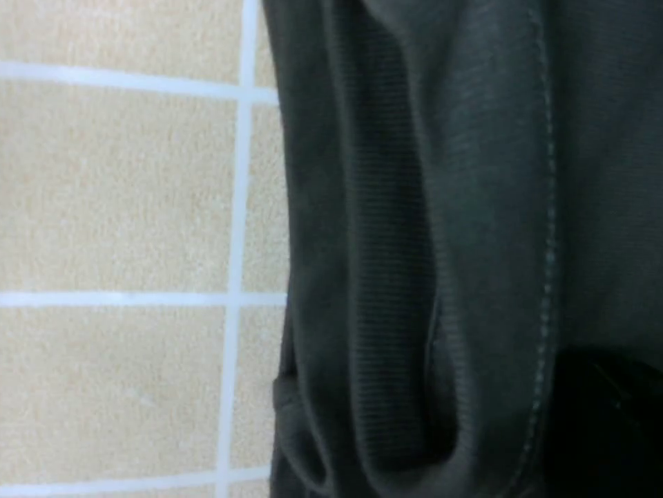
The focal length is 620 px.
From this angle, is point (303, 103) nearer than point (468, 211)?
No

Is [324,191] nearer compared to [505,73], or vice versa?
[505,73]

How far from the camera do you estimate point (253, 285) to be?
0.12 m

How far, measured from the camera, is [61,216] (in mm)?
111

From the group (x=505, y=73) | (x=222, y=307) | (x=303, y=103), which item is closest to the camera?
(x=505, y=73)

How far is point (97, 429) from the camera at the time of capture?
12.3 centimetres

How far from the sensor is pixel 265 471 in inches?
5.28

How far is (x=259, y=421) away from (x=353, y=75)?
0.07 metres

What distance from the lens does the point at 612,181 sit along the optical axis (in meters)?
0.10

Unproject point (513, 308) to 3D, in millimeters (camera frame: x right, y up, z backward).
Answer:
(24, -8, -81)

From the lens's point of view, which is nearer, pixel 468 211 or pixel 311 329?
pixel 468 211

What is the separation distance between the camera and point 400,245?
0.09 meters

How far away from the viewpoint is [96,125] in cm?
10.8

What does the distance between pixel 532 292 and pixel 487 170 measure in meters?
0.02

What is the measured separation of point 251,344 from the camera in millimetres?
126

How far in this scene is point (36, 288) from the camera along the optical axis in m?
0.11

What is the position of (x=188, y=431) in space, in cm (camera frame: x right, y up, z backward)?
(-2.9, -3.7, -12.7)

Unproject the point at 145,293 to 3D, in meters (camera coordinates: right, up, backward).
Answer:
(-0.035, -0.008, -0.118)

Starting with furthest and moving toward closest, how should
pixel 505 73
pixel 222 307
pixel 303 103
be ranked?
pixel 222 307
pixel 303 103
pixel 505 73

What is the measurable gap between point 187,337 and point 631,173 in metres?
0.08

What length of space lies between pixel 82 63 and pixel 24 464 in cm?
7.5

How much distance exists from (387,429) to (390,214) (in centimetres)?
3.1

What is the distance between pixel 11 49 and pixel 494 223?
0.08m
